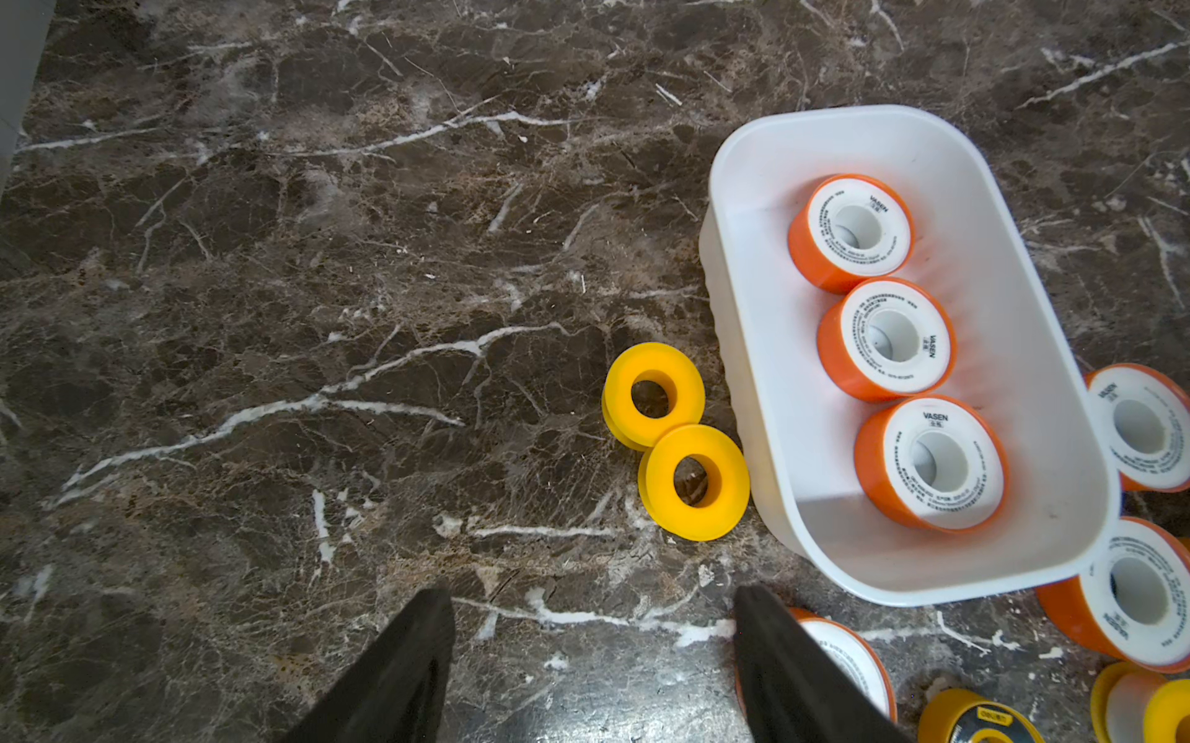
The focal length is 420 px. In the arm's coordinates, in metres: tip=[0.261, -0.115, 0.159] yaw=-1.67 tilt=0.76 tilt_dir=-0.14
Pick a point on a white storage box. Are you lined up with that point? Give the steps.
White storage box: pixel (1014, 378)
Where the gripper would land if lowered straight down: (579, 545)
Gap right in the image ≈ 0.239 m
Gap up in the image ≈ 0.084 m
Image right, in the arm's axes = (cos(yaw), sin(yaw)) = (cos(-1.67), sin(-1.67)) = (-0.099, -0.995)
Image up, in the arm's axes = (-sin(yaw), cos(yaw)) = (0.995, -0.099)
Move = gap right × image right + gap up × image up = 0.239 × (-0.099, -0.995) + 0.084 × (0.995, -0.099) = (0.060, -0.246) m
New position = tip + move = (0.261, -0.115) + (0.060, -0.246) = (0.321, -0.361) m
Length of the move = √(0.060² + (-0.246)²) = 0.253 m
Lined up (within 0.02 m)? 0.253 ≥ 0.02, so no
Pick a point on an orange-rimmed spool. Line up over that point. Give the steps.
Orange-rimmed spool: pixel (853, 225)
Where the gripper would land if lowered straight down: (579, 545)
Gap right in the image ≈ 0.182 m
Gap up in the image ≈ 0.190 m
Image right, in the arm's axes = (cos(yaw), sin(yaw)) = (cos(-1.67), sin(-1.67)) = (-0.099, -0.995)
Image up, in the arm's axes = (-sin(yaw), cos(yaw)) = (0.995, -0.099)
Move = gap right × image right + gap up × image up = 0.182 × (-0.099, -0.995) + 0.190 × (0.995, -0.099) = (0.171, -0.200) m
New position = tip + move = (0.261, -0.115) + (0.171, -0.200) = (0.432, -0.315) m
Length of the move = √(0.171² + (-0.200)²) = 0.263 m
Already lined up (within 0.02 m)? 0.263 ≥ 0.02, so no
